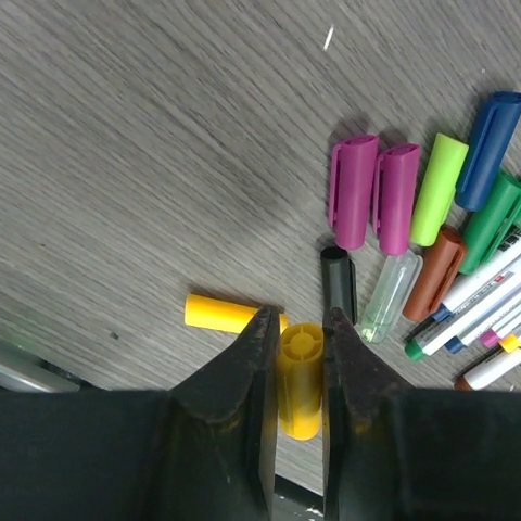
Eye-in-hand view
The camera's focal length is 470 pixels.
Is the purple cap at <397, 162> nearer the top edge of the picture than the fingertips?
yes
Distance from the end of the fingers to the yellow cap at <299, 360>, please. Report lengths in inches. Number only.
1.3
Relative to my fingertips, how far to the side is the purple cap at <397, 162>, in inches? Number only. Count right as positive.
+1.3
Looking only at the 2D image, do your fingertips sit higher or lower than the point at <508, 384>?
higher
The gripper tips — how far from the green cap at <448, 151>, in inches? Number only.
3.0
